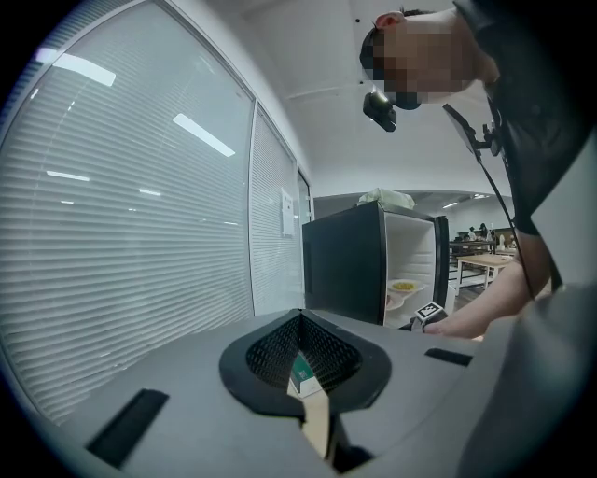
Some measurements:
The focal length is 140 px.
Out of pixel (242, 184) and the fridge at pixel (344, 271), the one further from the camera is pixel (242, 184).
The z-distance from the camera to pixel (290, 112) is 5.7 ft.
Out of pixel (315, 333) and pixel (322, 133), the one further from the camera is pixel (322, 133).
